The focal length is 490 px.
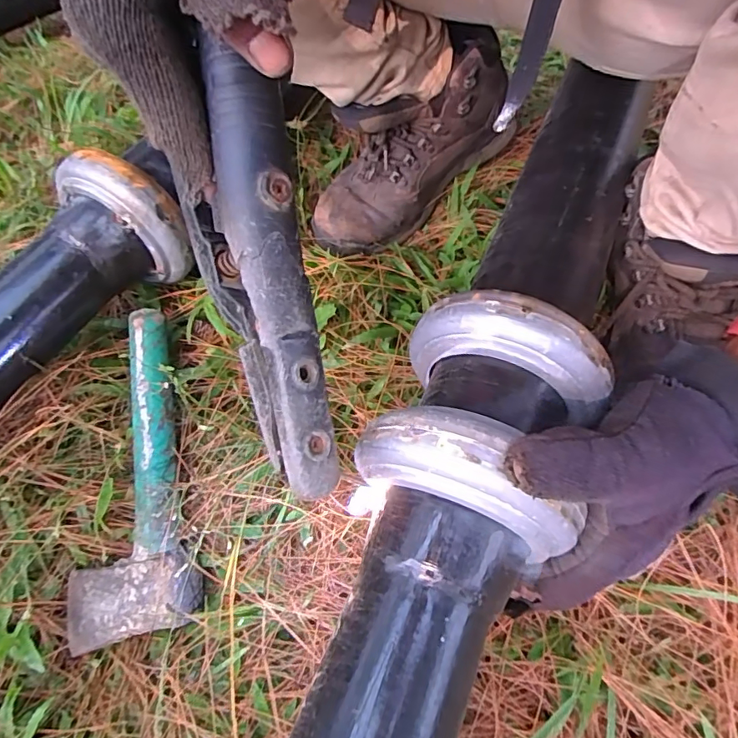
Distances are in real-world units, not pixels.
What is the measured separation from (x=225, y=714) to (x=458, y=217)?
0.49 metres

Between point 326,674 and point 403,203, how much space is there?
1.424ft

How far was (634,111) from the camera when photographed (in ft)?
1.43

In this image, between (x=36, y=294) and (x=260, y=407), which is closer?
(x=260, y=407)

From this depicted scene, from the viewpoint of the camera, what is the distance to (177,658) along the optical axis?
0.34 m

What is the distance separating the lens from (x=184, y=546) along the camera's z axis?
1.179 feet

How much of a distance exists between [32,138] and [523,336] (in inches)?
27.03

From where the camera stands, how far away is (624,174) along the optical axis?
395 mm

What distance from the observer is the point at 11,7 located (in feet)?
2.41

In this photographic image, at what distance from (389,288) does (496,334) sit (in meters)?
0.22

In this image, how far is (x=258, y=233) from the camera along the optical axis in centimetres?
21.9

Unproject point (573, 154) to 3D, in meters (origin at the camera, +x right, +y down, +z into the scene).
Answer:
(0.158, -0.166, 0.381)

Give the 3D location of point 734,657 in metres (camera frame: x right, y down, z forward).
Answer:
(0.229, 0.181, 0.308)

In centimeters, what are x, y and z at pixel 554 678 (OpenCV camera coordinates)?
(11.8, 19.7, 31.4)

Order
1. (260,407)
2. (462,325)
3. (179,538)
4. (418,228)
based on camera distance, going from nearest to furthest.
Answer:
(260,407) < (462,325) < (179,538) < (418,228)

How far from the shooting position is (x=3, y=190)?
604 millimetres

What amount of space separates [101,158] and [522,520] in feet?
1.36

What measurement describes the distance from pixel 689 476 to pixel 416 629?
0.15 m

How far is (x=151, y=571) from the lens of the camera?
347 mm

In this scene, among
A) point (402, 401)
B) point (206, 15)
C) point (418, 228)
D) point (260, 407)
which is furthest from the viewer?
point (418, 228)

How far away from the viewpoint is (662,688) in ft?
1.00

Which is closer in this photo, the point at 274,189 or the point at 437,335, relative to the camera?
the point at 274,189

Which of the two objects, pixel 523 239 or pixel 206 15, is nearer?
pixel 206 15
